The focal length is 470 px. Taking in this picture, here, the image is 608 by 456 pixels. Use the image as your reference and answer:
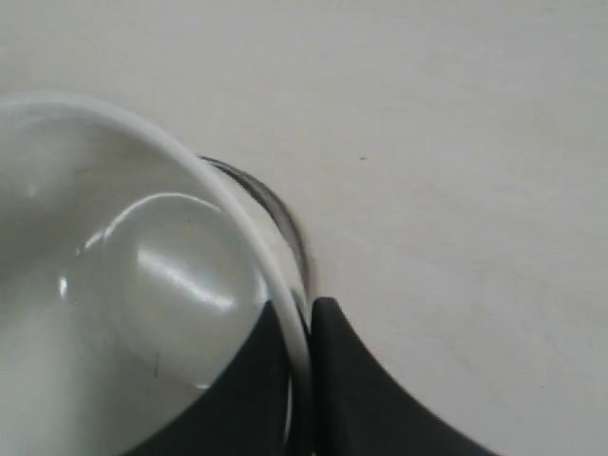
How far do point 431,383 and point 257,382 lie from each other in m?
0.213

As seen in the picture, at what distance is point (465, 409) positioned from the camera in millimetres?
255

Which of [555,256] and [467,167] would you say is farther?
[467,167]

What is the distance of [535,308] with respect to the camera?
25.7 cm

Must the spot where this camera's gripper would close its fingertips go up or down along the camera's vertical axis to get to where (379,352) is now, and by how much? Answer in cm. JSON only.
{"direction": "down", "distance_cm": 5.3}

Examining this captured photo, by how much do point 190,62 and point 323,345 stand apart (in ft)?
1.092

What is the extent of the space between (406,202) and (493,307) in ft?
0.258

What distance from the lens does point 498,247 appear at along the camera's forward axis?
27.1 centimetres

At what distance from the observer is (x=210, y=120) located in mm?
357

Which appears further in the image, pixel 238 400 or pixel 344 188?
pixel 344 188

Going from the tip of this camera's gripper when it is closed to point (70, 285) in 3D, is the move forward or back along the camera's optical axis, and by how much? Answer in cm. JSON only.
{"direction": "forward", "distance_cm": 5.3}

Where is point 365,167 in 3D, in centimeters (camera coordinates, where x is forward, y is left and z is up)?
(30.9, -4.1, 2.7)

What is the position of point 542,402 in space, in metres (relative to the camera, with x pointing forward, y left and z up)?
(0.245, -0.124, -0.101)

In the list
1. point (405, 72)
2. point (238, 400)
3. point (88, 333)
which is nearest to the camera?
point (238, 400)

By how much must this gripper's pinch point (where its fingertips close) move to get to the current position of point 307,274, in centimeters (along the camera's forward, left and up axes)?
(18.3, -0.4, -1.1)

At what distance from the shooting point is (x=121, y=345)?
17.0 cm

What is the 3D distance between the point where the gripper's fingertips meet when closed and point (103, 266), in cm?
9.3

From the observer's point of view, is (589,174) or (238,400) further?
(589,174)

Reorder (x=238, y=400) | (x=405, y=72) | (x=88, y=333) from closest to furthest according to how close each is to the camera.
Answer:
1. (x=238, y=400)
2. (x=88, y=333)
3. (x=405, y=72)

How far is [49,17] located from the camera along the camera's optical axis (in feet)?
1.464

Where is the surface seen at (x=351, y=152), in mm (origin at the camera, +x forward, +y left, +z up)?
(315, -33, 38)

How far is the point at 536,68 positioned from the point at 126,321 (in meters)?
0.272

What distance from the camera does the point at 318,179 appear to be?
31.8 cm

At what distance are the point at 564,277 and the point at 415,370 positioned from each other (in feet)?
0.315

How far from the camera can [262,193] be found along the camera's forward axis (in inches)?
12.63

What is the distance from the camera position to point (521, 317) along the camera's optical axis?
258mm
